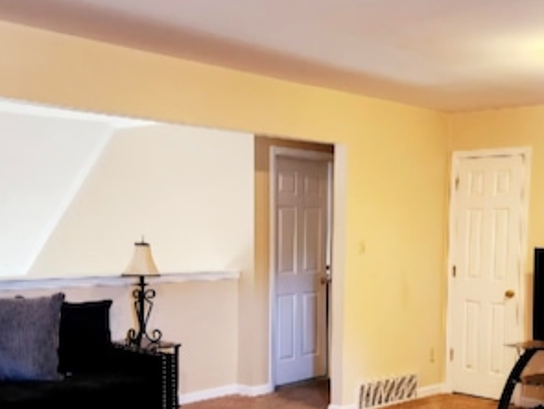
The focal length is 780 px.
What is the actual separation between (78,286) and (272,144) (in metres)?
1.98

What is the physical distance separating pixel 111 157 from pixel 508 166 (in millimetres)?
3515

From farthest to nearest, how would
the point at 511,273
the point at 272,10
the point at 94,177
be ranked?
the point at 94,177 → the point at 511,273 → the point at 272,10

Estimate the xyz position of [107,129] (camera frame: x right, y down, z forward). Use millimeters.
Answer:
(-1450, -647, 7224)

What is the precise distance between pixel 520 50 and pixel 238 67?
5.16ft

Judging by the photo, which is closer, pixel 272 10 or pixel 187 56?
pixel 272 10

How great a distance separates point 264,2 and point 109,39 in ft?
3.42

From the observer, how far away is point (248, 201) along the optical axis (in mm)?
6318

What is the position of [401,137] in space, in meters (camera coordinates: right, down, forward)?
(0.97, -0.50, 5.94)

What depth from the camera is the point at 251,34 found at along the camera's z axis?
3.86 metres

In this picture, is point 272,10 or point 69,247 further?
point 69,247

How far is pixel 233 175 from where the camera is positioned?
6411 millimetres

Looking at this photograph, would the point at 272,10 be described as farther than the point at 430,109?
No

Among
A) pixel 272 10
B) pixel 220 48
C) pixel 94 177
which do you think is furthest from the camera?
pixel 94 177

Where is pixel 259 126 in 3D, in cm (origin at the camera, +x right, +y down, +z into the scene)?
(-7, -47, 489)

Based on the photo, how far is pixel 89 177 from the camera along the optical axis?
24.7 ft

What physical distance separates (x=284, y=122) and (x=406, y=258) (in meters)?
1.64

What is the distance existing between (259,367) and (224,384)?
0.31 metres

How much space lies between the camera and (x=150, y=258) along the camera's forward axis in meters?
5.31

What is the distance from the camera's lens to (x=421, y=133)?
611 centimetres

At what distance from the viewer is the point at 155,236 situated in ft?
22.7

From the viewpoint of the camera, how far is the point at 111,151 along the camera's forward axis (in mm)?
7302

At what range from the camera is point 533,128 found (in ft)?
19.2
